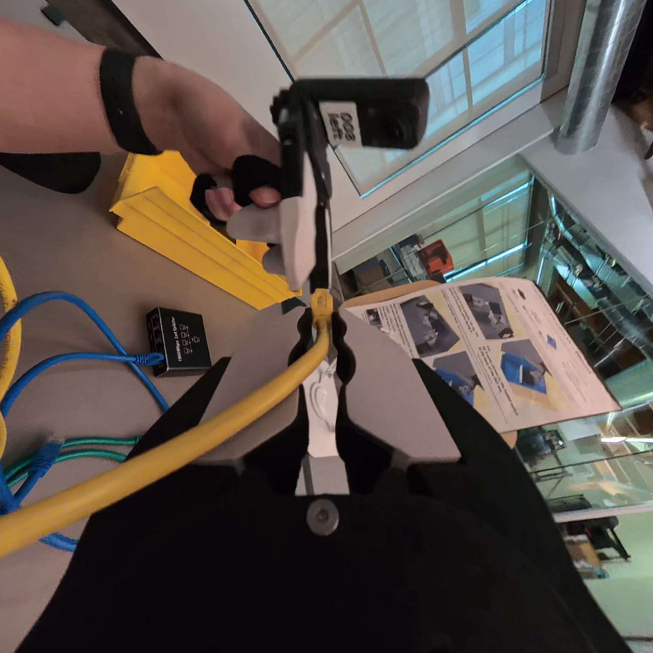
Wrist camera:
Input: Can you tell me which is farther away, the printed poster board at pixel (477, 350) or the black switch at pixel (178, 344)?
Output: the printed poster board
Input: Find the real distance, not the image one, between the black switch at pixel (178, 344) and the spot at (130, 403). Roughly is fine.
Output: 8 cm
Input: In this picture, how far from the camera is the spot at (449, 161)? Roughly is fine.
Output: 320 cm
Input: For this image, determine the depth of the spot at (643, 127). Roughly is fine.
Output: 242 cm
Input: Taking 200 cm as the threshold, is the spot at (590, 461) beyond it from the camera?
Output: yes
